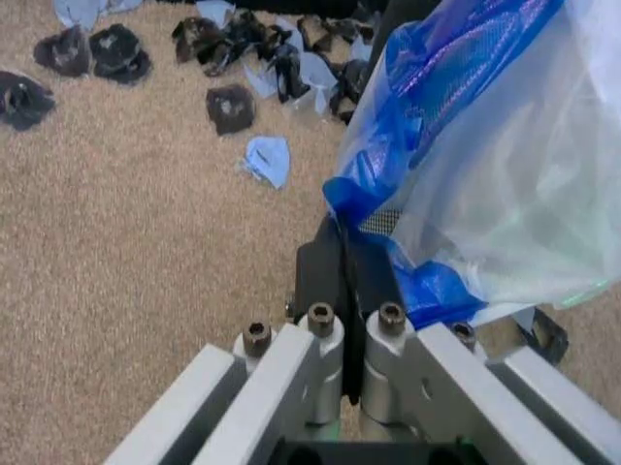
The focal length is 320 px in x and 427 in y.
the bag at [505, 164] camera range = 110mm
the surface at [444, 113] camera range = 111mm
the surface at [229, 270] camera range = 330mm
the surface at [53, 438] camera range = 247mm
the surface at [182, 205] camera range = 343mm
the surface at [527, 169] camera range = 107mm
